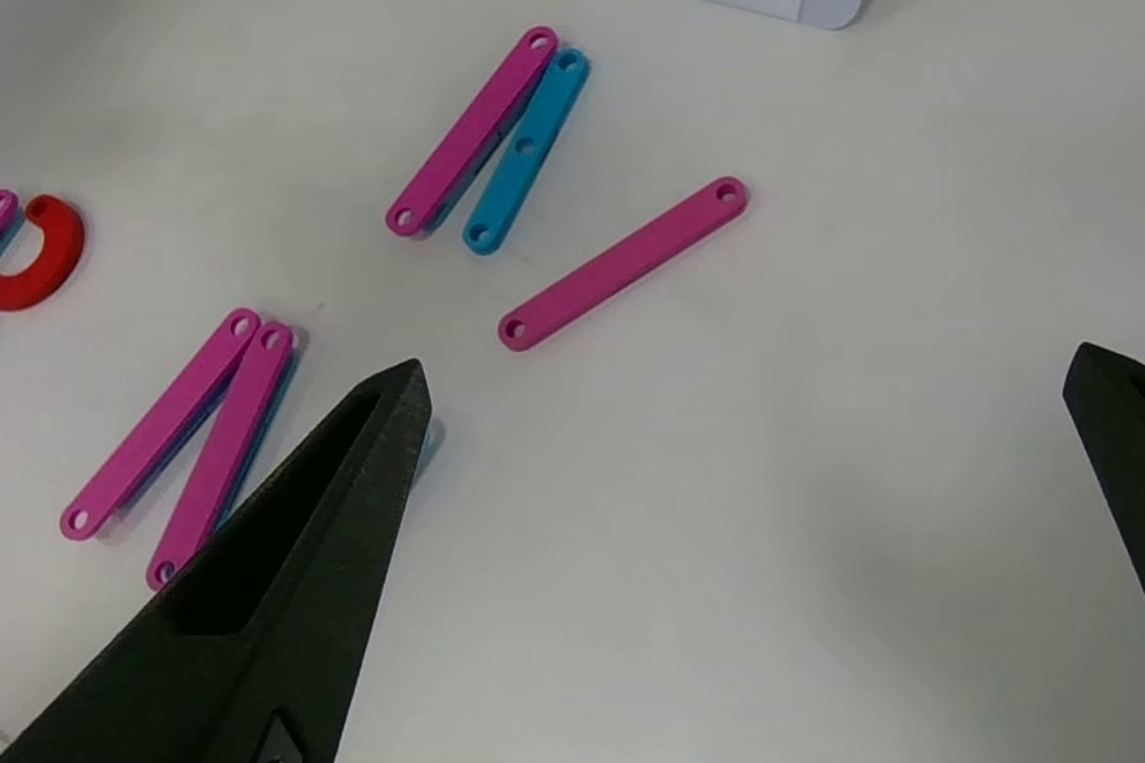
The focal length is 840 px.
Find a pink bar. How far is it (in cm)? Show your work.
Pixel: (714, 204)
Endpoints: (502, 341), (743, 186)
Apparent span = sqrt((743 - 502)^2 + (341 - 186)^2) = 287 px
Actual span: about 12.8 cm
Distance = focal length * actual span / apparent span = 840 * 12.8 / 287 = 37.5 cm
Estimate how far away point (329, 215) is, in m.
0.42
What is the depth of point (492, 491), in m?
0.35
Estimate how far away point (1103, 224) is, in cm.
34.5
